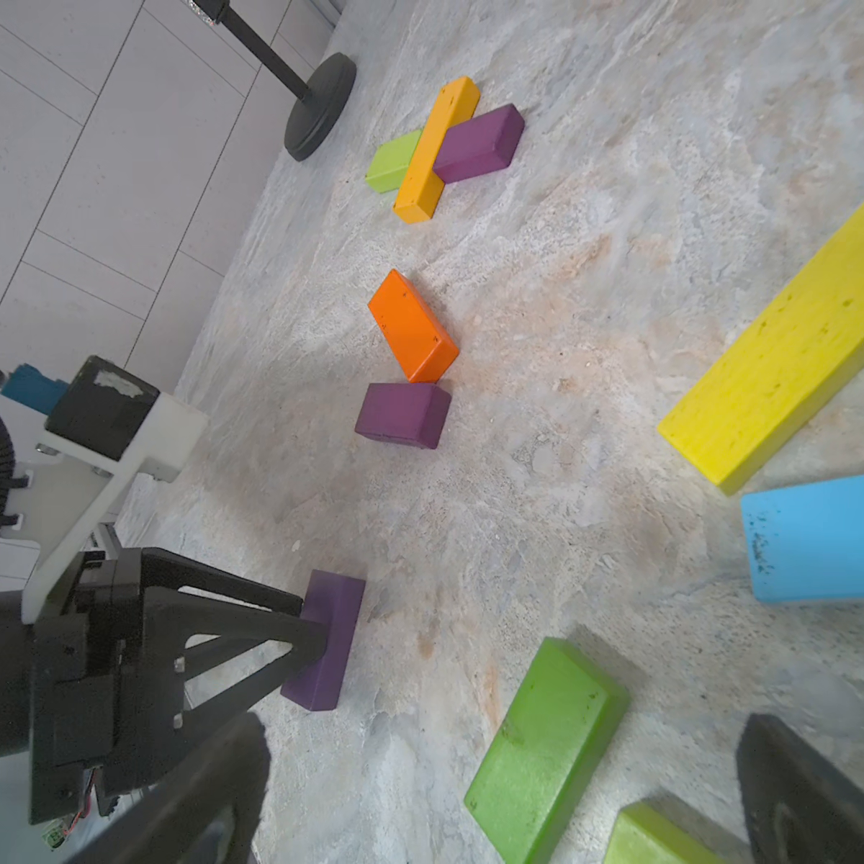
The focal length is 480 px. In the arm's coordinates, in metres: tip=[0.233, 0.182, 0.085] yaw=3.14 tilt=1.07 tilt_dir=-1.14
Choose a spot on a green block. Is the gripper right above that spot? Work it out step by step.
Green block: pixel (569, 703)
Where the gripper would land: (656, 728)
Offset right in the picture ≈ -0.023 m
Offset up in the picture ≈ 0.006 m
Picture right, in the arm's axes = (cos(yaw), sin(yaw)) = (cos(3.14), sin(3.14)) = (-1.000, 0.002)
Picture up, in the arm's axes = (-sin(yaw), cos(yaw)) = (-0.002, -1.000)
Move = offset right * picture right + offset up * picture up = -0.023 * (-1.000, 0.002) + 0.006 * (-0.002, -1.000) = (0.023, -0.006) m
Target = tip + move = (0.233, 0.182) + (0.023, -0.006) = (0.256, 0.176) m
Length of the move = sqrt(0.023^2 + (-0.006)^2) = 0.024 m
Lined up (within 0.02 m)? 0.024 >= 0.02, so no
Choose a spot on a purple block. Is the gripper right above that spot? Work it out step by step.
Purple block: pixel (477, 145)
Where the gripper would land: (656, 728)
Offset right in the picture ≈ -0.059 m
Offset up in the picture ≈ 0.289 m
Picture right, in the arm's axes = (cos(yaw), sin(yaw)) = (cos(3.14), sin(3.14)) = (-1.000, 0.002)
Picture up, in the arm's axes = (-sin(yaw), cos(yaw)) = (-0.002, -1.000)
Move = offset right * picture right + offset up * picture up = -0.059 * (-1.000, 0.002) + 0.289 * (-0.002, -1.000) = (0.058, -0.289) m
Target = tip + move = (0.233, 0.182) + (0.058, -0.289) = (0.291, -0.107) m
Length of the move = sqrt(0.058^2 + (-0.289)^2) = 0.295 m
Lined up (within 0.02 m)? 0.295 >= 0.02, so no
